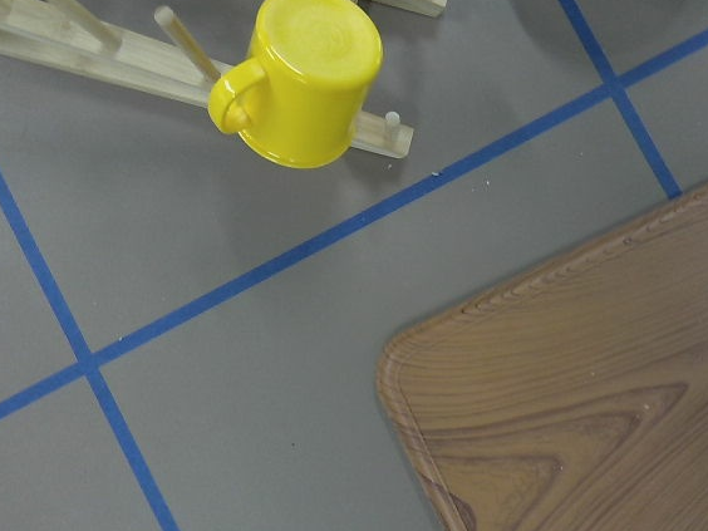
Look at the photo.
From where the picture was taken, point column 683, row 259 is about 37.1 cm away.
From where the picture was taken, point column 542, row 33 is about 39.3 cm away.
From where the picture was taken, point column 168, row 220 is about 39.7 cm away.
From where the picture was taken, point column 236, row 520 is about 38.9 cm away.
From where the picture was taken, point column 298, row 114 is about 29.9 cm away.
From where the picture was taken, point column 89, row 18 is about 29.8 cm away.
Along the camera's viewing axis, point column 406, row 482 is 38.6 cm out.
